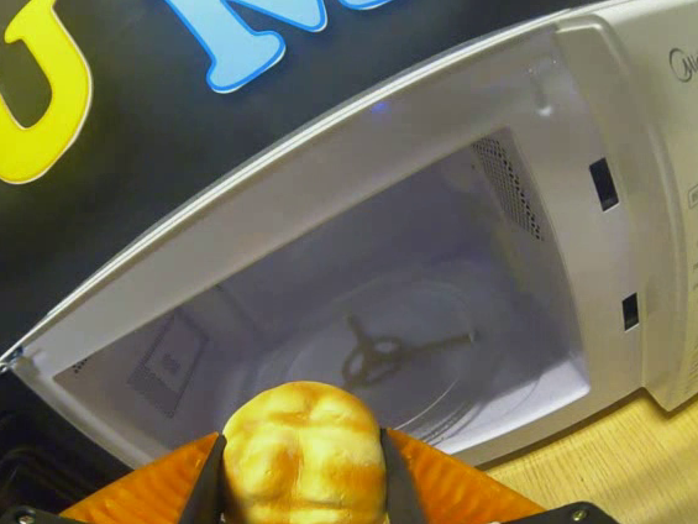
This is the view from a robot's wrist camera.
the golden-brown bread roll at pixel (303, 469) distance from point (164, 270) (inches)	3.6
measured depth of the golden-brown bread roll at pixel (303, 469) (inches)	4.1
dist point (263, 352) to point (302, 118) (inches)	12.3
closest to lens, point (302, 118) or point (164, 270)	point (164, 270)
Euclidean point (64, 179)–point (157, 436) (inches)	18.6
